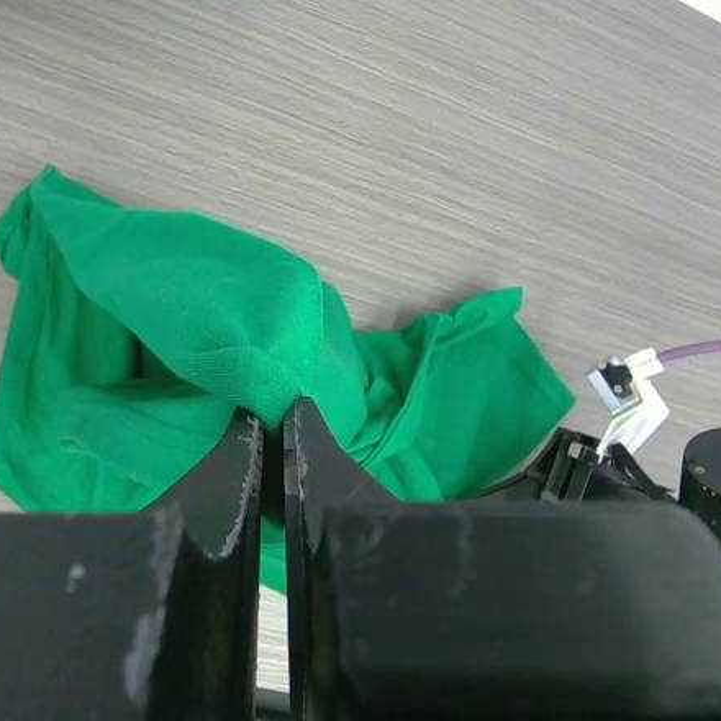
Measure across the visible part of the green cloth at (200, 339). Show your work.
True size ≈ 40.7 cm
Edges: (9, 338), (534, 343)
Apparent size = √((534 - 9)² + (343 - 338)²) = 525 px
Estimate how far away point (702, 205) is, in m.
0.62
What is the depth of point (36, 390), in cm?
43.0
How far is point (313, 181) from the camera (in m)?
0.51
